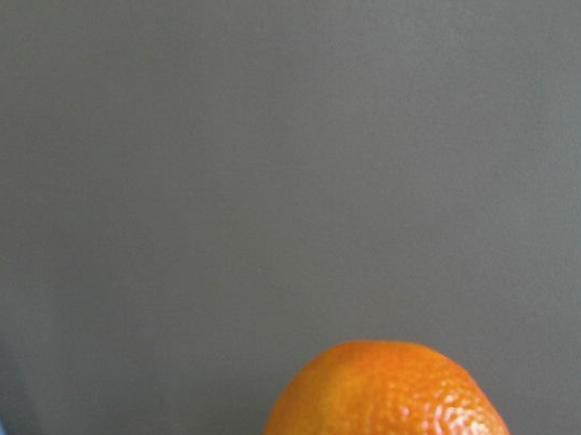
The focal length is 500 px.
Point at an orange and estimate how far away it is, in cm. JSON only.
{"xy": [377, 410], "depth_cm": 12.0}
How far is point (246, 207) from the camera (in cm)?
19.8
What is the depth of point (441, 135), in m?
0.20
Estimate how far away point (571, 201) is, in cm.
19.8
